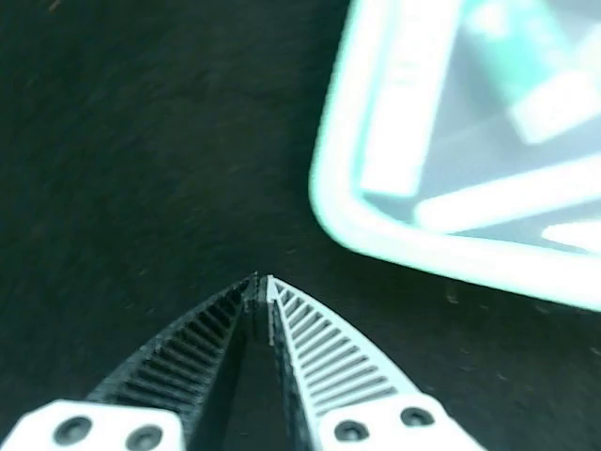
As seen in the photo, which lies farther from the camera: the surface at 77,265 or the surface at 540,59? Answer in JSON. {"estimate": "surface at 77,265"}
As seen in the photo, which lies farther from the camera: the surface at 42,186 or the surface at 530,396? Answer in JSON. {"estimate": "surface at 42,186"}
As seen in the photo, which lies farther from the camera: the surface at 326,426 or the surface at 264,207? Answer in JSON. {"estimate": "surface at 264,207"}
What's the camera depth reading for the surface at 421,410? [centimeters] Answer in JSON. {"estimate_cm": 7.7}
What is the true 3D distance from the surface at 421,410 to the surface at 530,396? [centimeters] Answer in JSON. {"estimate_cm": 7.9}
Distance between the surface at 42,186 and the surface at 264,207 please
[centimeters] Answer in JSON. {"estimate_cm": 9.2}
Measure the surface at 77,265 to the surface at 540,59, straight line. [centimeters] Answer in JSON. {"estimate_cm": 18.1}
